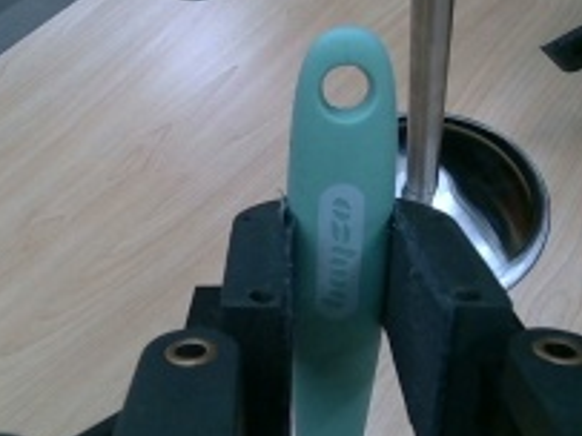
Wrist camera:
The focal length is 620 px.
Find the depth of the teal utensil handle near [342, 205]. 10.1 centimetres
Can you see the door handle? no
